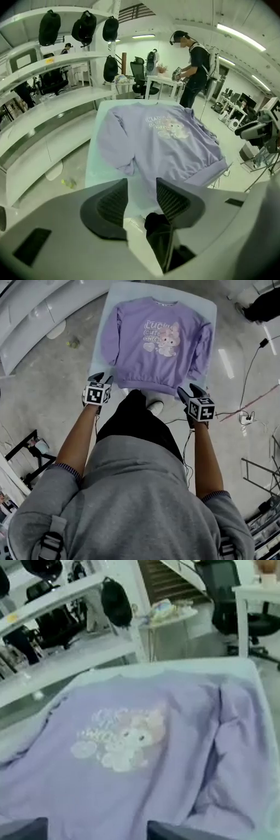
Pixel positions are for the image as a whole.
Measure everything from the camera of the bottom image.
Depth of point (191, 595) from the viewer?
391.9 cm
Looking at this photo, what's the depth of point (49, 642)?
189.6 cm
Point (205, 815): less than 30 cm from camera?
yes
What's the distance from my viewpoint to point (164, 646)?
187.3 cm
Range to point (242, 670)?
47.7 cm
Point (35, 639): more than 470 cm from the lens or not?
no
